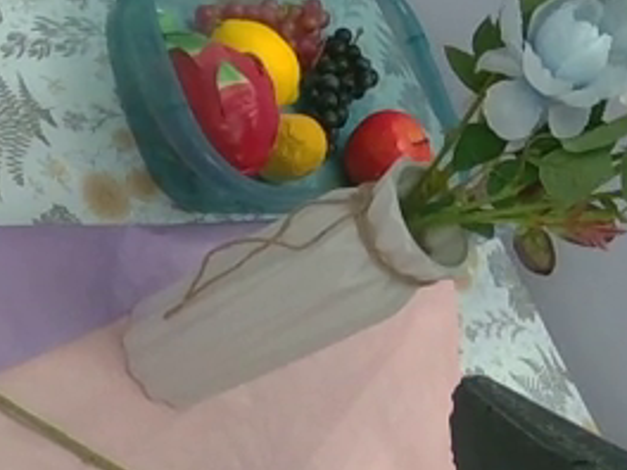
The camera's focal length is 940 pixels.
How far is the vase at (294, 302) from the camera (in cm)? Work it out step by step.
Actual size ≈ 7.9 cm
Endpoints: (260, 232), (317, 349)
Apparent size = √((317 - 260)² + (349 - 232)²) = 130 px
Distance = focal length × actual size / apparent size = 940 × 7.9 / 130 = 57.1 cm
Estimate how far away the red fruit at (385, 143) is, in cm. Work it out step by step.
Actual size ≈ 7.7 cm
Endpoints: (344, 158), (424, 129)
Apparent size = √((424 - 344)² + (158 - 129)²) = 85 px
Distance = focal length × actual size / apparent size = 940 × 7.7 / 85 = 85.2 cm
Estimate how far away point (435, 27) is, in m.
1.049
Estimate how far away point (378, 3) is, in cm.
92.0
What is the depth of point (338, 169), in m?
0.864
